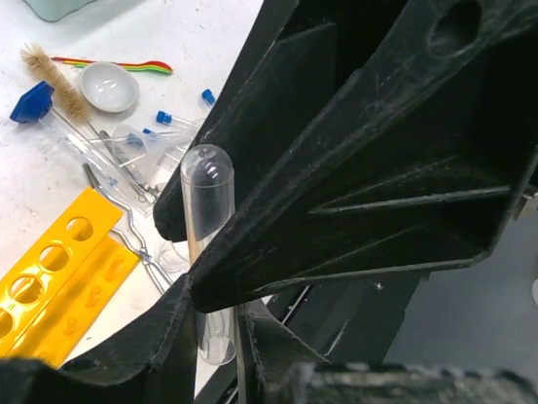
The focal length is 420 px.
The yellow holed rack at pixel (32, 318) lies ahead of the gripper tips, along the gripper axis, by 7.1 cm.
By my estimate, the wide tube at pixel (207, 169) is 9.9 cm from the camera.
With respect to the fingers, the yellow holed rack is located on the left.
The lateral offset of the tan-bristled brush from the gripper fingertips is 17.7 cm to the left.
